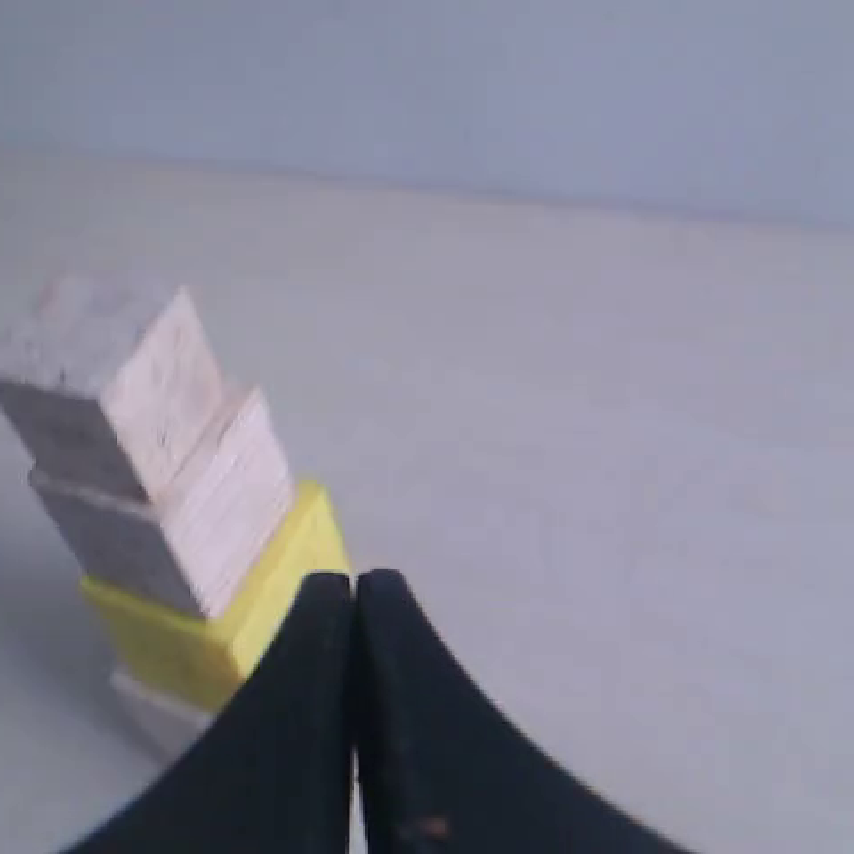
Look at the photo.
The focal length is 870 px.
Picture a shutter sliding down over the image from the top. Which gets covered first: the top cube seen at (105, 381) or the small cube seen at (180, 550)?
the top cube

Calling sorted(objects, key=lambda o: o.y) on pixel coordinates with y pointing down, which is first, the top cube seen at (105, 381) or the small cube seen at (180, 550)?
the top cube

